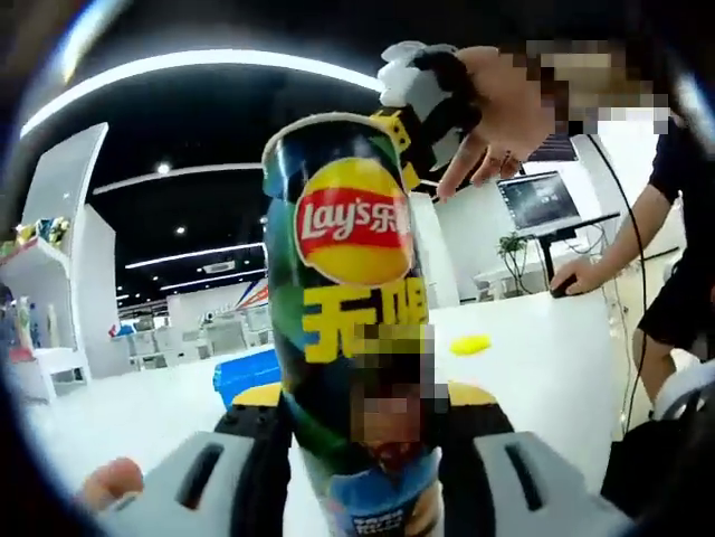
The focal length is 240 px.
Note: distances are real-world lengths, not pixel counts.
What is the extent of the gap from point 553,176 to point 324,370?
1.112 meters

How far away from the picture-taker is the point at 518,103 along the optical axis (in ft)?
0.374

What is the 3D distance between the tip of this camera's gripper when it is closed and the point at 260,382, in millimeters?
184

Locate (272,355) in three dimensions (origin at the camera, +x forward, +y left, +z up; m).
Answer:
(0.398, 0.173, -0.154)

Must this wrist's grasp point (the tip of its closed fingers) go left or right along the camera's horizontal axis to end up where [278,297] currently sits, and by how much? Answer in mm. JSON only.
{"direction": "left", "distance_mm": 28}

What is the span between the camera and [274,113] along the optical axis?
2074 mm

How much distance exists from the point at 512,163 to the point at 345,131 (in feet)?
0.580

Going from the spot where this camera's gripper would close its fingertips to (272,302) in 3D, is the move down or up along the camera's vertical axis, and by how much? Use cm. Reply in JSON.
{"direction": "up", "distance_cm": 3.9}

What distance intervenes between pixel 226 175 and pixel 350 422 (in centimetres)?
370.9

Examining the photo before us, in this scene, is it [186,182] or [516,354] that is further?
[186,182]

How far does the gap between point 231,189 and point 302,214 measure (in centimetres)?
394.5

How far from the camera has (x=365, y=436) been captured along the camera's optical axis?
6.8 centimetres

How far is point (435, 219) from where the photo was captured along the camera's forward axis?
15.798 feet

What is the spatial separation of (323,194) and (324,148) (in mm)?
21

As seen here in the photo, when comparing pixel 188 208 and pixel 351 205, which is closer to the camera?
pixel 351 205

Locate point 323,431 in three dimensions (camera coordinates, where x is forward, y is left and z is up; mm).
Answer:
(72, 15, -59)

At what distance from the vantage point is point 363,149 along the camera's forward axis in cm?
8.8

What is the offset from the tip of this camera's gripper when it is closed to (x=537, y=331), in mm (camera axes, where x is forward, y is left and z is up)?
(179, -290, -47)

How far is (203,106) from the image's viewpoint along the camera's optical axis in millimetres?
1534

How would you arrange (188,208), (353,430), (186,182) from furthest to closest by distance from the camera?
(188,208) > (186,182) > (353,430)

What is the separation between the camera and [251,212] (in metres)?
3.990

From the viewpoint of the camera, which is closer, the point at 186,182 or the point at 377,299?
the point at 377,299

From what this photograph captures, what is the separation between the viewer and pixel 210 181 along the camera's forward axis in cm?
277.8

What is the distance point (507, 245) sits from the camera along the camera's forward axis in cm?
240.6

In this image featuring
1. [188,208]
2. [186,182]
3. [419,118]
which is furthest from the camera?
[188,208]

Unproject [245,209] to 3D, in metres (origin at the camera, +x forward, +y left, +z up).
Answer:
(3.850, 2.203, 1.160)

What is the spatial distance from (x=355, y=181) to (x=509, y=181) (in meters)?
0.926
